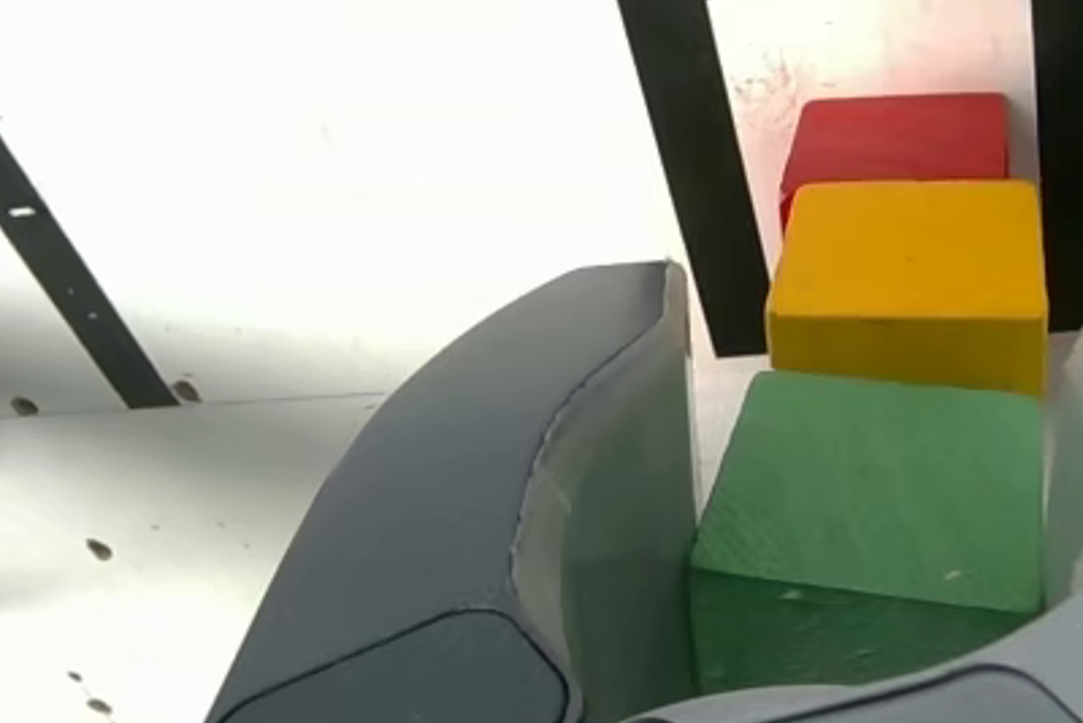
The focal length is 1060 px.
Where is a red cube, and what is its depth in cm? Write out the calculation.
Pixel: (927, 136)
Endpoints: (786, 168), (1005, 117)
Apparent size = √((1005 - 786)² + (168 - 117)²) = 225 px
Actual size ≈ 4.3 cm
Distance from the camera = focal length × actual size / apparent size = 1060 × 4.3 / 225 = 20.3 cm
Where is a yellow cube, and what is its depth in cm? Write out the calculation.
Pixel: (902, 280)
Endpoints: (772, 288), (1043, 288)
Apparent size = 1043 - 772 = 271 px
Actual size ≈ 3.9 cm
Distance from the camera = focal length × actual size / apparent size = 1060 × 3.9 / 271 = 15.3 cm
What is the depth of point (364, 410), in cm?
30.2
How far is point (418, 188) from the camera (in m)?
0.251
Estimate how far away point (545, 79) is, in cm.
22.7
